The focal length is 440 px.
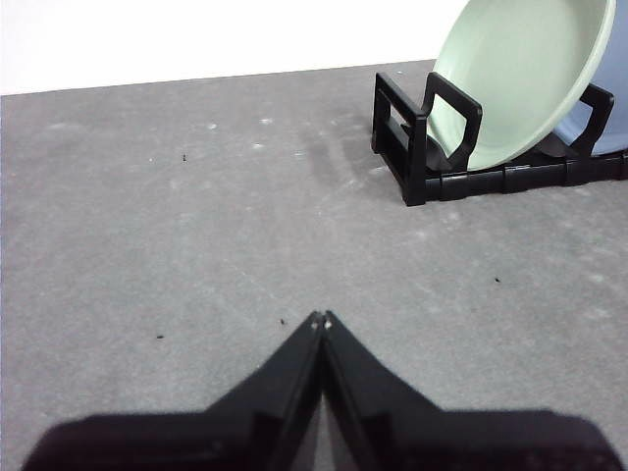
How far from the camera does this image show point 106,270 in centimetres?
31.4

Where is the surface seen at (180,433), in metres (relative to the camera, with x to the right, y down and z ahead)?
(-0.017, 0.024, 0.054)

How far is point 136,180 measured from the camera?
1.378 ft

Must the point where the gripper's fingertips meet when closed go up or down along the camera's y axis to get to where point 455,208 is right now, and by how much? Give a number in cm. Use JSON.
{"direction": "up", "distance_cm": 5.0}

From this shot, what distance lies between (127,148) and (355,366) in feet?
1.502

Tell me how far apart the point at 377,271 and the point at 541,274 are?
0.109 metres

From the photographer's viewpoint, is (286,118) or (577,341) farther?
(286,118)

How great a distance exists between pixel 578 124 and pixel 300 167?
256 mm

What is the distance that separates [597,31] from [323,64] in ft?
1.570

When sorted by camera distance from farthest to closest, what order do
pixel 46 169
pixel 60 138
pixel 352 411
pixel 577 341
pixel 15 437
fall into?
1. pixel 60 138
2. pixel 46 169
3. pixel 577 341
4. pixel 15 437
5. pixel 352 411

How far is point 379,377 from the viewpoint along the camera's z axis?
90 mm

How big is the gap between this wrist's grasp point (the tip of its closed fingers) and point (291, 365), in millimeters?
38

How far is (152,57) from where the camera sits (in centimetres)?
66.4

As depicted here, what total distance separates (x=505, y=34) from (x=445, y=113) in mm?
83

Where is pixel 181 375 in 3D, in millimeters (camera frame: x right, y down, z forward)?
(-76, 76, 242)

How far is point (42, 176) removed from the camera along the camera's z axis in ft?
1.416

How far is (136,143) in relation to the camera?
1.603 feet

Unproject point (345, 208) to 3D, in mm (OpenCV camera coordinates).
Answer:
(21, -23, 376)

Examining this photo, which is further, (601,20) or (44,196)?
(44,196)

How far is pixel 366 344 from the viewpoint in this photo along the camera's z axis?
256 mm

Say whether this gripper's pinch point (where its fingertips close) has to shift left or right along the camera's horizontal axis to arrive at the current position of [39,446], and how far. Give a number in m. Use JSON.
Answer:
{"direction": "left", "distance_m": 0.033}

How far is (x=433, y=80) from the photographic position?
0.421m

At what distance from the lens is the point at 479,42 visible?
430mm

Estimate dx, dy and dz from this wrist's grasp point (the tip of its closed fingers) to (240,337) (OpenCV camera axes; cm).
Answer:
(-4.7, 3.3, 13.0)

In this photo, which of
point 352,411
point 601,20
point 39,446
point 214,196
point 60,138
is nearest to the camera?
point 39,446

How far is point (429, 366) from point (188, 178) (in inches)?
11.27

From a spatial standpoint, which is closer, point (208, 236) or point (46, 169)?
point (208, 236)
